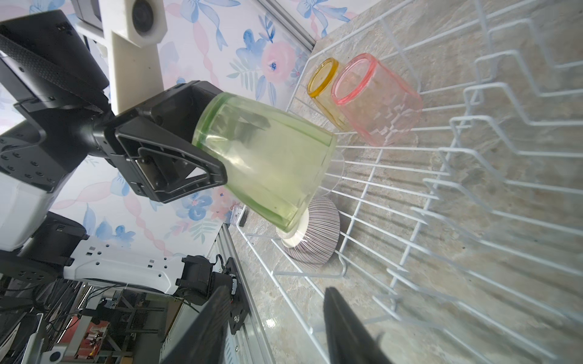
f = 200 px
### Position of the pink tumbler w.r.t. the fingertips, camera axes x right, y down, z forward, in meters.
[0.124, -0.137, 0.147]

